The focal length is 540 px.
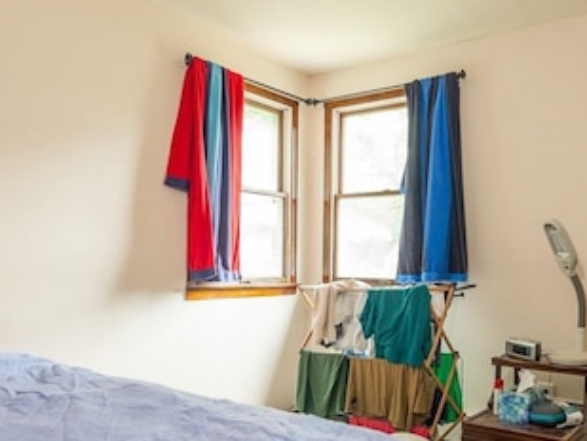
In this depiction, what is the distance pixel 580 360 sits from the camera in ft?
8.32

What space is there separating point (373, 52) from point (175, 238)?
5.95 feet

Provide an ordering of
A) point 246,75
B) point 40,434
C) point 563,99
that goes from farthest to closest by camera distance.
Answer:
1. point 246,75
2. point 563,99
3. point 40,434

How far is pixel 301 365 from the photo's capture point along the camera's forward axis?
11.1 ft

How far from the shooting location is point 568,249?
270cm

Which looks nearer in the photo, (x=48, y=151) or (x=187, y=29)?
(x=48, y=151)

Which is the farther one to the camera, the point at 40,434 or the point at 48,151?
the point at 48,151

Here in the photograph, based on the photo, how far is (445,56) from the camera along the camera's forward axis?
3.57 meters

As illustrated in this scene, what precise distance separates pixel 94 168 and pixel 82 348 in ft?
3.03

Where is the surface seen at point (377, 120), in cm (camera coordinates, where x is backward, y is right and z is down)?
(-400, 62, -72)

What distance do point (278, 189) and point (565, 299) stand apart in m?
2.08

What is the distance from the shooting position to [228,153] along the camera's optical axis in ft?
11.1

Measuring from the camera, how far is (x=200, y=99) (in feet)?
10.7

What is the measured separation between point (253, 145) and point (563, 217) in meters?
2.10

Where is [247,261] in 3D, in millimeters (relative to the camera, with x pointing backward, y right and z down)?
(-3805, -309, 296)

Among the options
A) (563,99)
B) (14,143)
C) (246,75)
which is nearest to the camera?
(14,143)

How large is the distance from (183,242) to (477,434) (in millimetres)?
1948

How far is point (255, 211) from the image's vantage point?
3874mm

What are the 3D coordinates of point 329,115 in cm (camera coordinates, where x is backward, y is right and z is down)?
(-414, 28, -78)

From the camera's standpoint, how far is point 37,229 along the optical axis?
2.67 m

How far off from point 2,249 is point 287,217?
1982 mm

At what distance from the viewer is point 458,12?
310 centimetres

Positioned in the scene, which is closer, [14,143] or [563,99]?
[14,143]
